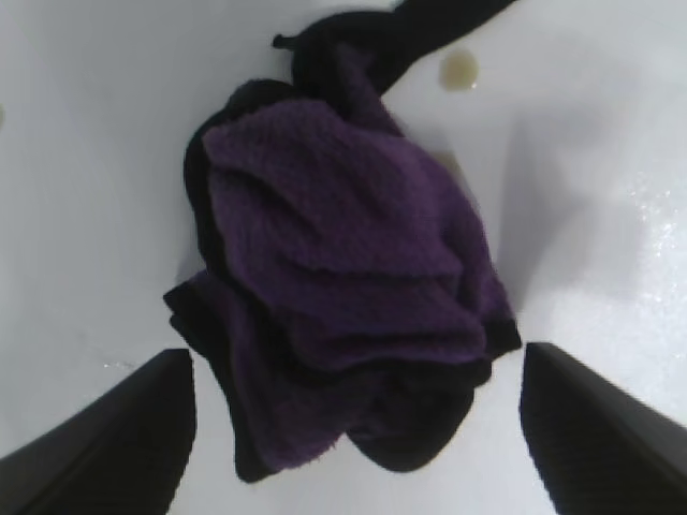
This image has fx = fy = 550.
* **distance camera to the spot at pixel (666, 234):** 136 mm.
* **estimated 3D distance, the spot at pixel (666, 234) to the spot at pixel (364, 297):** 79 mm.
* **more distant: the spot at pixel (496, 349) or the spot at pixel (364, 297):** The spot at pixel (496, 349).
* **the spot at pixel (193, 53) depth value:** 150 mm.
* **the spot at pixel (479, 299) ↔ the spot at pixel (496, 349) distance:** 16 mm.
